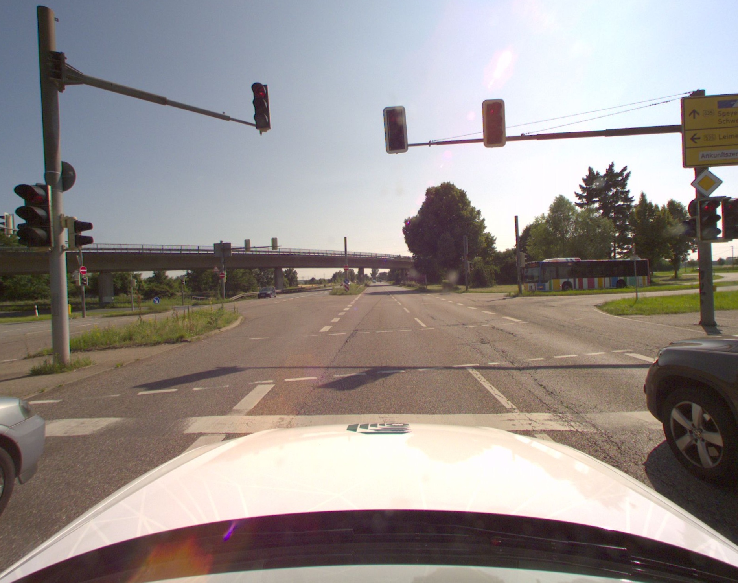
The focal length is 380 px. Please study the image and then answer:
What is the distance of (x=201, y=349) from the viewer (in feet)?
29.8

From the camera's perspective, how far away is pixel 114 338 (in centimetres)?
1018

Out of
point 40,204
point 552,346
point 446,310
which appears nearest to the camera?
point 40,204

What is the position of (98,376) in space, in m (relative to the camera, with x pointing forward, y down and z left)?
(6.65, 1.43, 4.64)

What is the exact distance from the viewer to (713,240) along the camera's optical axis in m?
10.7

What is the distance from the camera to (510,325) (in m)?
11.9

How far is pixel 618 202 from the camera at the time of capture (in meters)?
56.0

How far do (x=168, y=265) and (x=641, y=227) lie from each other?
6566 cm

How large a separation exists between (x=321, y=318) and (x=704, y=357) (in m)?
13.9

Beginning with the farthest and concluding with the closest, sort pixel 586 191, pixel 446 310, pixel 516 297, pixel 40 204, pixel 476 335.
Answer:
pixel 586 191
pixel 516 297
pixel 446 310
pixel 476 335
pixel 40 204

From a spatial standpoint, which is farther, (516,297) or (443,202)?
(443,202)

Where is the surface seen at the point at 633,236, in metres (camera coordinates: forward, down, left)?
(55.30, -7.96, -38.75)

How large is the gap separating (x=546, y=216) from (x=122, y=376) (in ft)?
156

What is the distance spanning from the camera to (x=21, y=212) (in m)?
6.59

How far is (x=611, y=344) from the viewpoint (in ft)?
27.3

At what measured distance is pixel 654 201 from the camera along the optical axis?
50.9m

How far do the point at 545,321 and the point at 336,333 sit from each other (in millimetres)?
7097

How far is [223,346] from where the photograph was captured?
940cm

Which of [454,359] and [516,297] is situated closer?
[454,359]

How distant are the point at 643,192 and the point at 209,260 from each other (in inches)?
2524

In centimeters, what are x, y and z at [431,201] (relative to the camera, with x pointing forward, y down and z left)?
(5179, -1213, -852)

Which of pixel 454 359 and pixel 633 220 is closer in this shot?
pixel 454 359

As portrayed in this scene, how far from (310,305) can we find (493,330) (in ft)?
54.4
